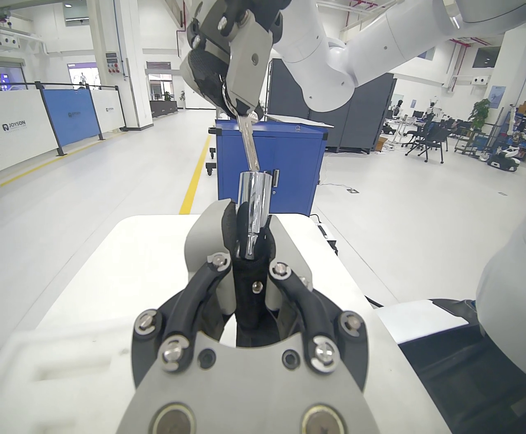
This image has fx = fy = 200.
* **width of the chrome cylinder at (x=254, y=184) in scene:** 18 mm
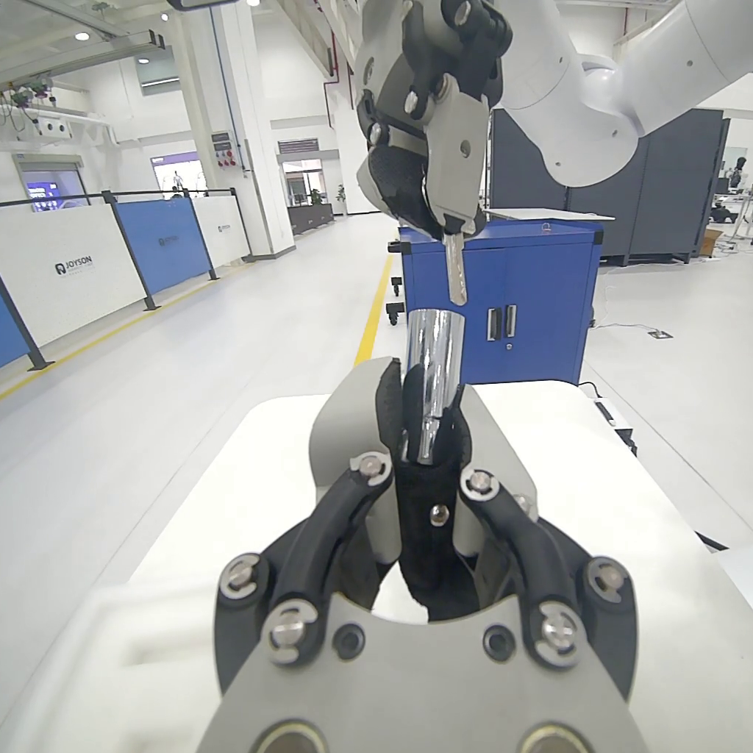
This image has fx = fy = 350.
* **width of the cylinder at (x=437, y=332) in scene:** 17 mm
